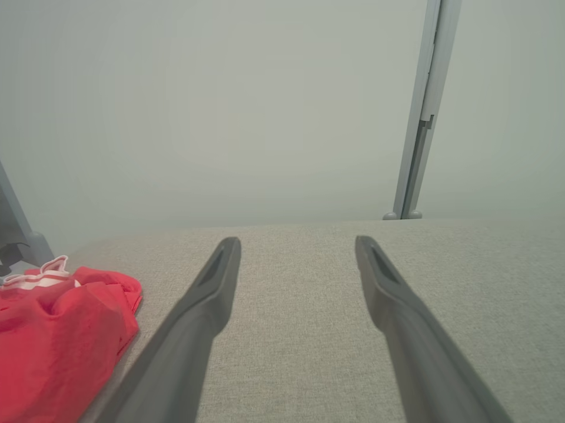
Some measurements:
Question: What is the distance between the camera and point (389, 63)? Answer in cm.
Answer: Looks like 61.1 centimetres.

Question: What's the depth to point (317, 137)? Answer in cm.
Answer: I'd estimate 67.9 centimetres.

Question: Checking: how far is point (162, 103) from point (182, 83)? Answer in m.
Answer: It's about 0.060 metres.

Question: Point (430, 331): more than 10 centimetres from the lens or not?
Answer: No

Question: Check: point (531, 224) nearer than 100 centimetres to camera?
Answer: Yes

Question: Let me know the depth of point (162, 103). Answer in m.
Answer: Close to 0.627 metres.

